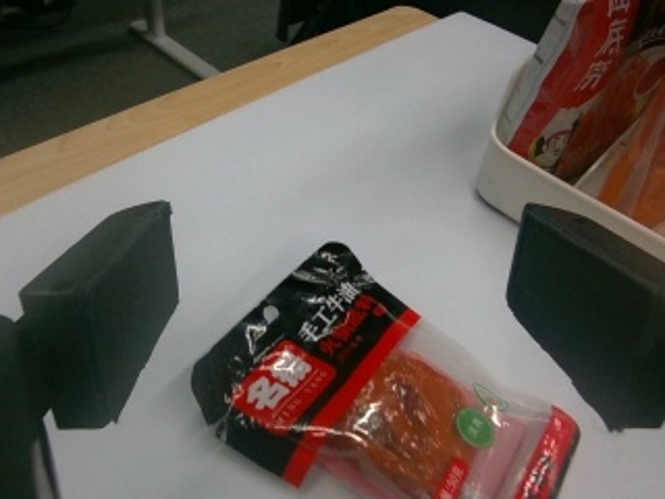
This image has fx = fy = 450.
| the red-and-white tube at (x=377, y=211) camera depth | can't see any red-and-white tube |
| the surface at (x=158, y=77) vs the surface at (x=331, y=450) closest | the surface at (x=331, y=450) |
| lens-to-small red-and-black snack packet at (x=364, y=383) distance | 8 in |
